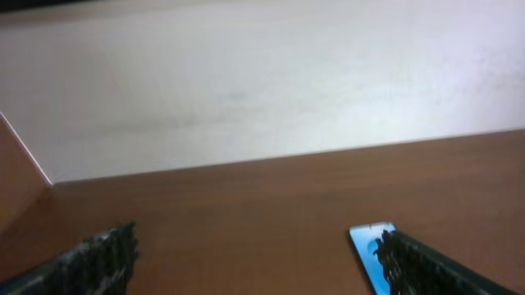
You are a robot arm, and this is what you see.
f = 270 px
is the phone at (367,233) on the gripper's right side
yes
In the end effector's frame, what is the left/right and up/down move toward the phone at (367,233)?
right by 16.6 centimetres / down by 23.5 centimetres
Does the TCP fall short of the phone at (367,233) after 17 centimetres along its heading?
yes
